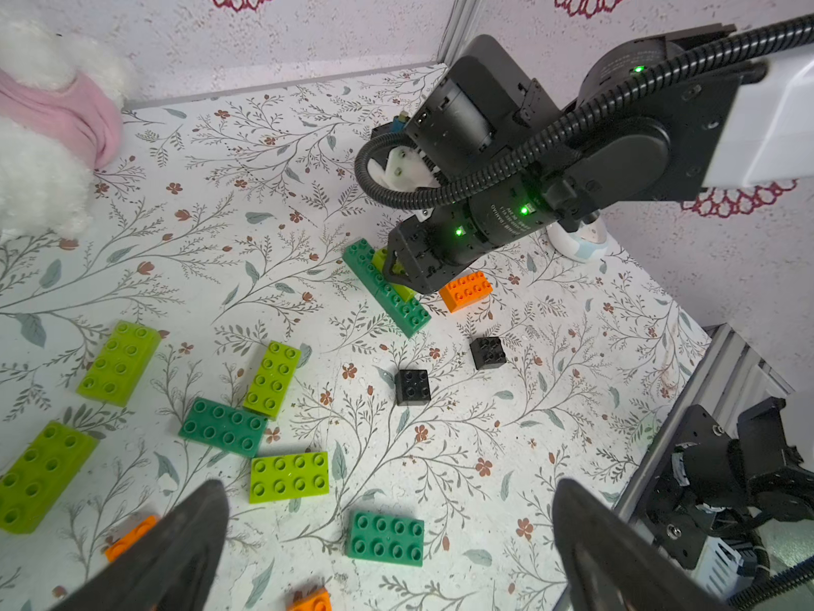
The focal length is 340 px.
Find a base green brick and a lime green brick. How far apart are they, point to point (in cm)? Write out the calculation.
Base green brick: at (24, 495), depth ≈ 23.7 cm
Lime green brick: at (112, 378), depth ≈ 28.7 cm
Difference across the image ≈ 7.0 cm
Depth difference = 28.7 - 23.7 = 5.0 cm
Straight-line distance = √(difference across the image² + depth difference²) = √(7.0² + 5.0²) = 8.6 cm
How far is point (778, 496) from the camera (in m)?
0.325
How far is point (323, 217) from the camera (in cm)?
45.2
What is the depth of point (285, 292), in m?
0.387
